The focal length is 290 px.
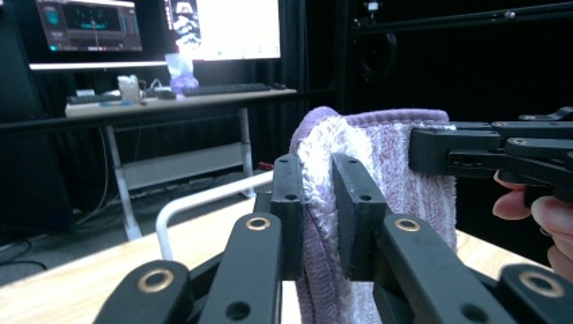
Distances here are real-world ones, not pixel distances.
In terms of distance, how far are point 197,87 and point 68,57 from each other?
0.569 meters

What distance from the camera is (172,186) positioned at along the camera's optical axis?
2130 mm

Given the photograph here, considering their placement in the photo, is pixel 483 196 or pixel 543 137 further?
pixel 483 196

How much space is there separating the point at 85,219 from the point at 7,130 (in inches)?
42.70

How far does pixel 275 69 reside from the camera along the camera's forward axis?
234.2 cm

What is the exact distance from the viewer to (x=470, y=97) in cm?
114.5

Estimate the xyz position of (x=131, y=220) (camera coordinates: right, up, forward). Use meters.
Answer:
(-0.842, -0.317, 1.584)

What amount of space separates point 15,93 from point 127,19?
57.4cm

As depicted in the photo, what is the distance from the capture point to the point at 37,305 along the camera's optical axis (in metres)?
0.372

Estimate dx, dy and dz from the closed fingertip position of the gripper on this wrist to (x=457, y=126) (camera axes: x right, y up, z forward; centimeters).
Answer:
(8.1, 2.7, 4.2)

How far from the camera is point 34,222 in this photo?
143.2 cm

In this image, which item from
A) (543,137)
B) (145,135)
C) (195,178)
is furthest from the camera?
(195,178)

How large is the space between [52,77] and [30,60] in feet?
1.488

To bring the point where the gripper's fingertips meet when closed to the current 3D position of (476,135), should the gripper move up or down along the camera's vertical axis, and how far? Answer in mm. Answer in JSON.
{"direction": "up", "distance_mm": 21}

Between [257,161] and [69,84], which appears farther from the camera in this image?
[257,161]

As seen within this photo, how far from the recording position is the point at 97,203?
1821mm

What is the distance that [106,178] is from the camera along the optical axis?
1790 millimetres

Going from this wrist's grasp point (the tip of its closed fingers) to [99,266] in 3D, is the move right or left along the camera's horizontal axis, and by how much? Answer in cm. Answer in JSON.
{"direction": "left", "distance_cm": 29.1}

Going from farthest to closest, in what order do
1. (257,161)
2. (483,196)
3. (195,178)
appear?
(257,161), (195,178), (483,196)

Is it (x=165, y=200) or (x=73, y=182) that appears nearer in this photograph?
(x=73, y=182)

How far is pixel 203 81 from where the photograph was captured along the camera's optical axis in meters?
1.902

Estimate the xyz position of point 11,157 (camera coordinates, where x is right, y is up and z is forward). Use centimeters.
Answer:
(-125.5, 2.4, 132.7)

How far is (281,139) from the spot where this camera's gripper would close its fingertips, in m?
2.452

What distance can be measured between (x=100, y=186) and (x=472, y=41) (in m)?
2.076

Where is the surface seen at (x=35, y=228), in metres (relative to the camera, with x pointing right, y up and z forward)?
(-1.249, -0.330, 1.447)

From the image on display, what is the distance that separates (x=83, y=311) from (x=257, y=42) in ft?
5.294

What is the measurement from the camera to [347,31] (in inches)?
55.72
